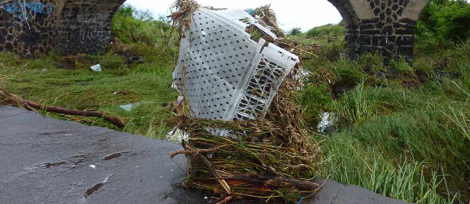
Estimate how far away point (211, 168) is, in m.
1.58
